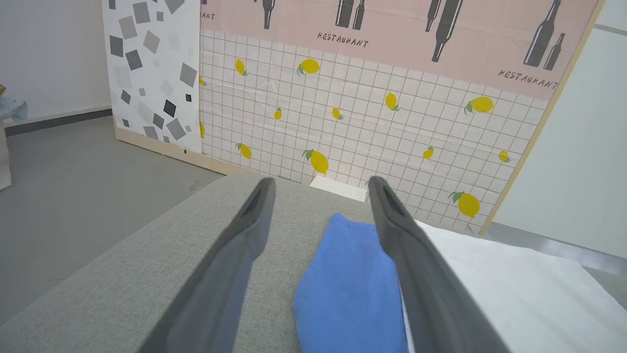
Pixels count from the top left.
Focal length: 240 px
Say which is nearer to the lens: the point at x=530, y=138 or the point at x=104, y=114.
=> point at x=530, y=138
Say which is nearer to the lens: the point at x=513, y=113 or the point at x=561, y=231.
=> point at x=513, y=113
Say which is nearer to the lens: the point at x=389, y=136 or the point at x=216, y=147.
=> point at x=389, y=136
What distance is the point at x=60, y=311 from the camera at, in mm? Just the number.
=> 210
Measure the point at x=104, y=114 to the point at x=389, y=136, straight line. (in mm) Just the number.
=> 1881
